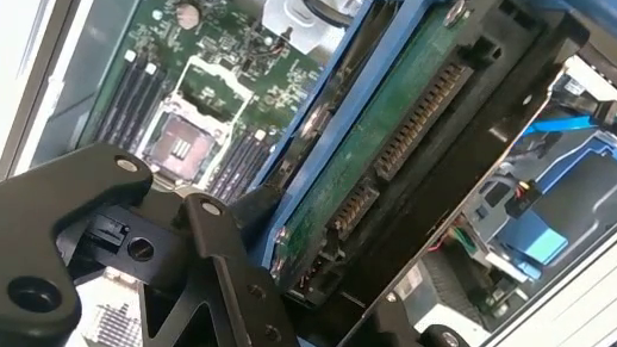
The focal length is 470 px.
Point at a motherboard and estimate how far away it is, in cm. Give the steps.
Position in the image: (204, 87)
Edge pixels: (163, 177), (242, 11)
Apparent size = √((242 − 163)² + (177 − 11)²) = 184 px
Actual size ≈ 18.3 cm
Depth = focal length × actual size / apparent size = 470 × 18.3 / 184 = 46.7 cm
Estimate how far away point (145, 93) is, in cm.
46.0
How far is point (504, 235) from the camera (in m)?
0.40
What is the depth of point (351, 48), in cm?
15.9
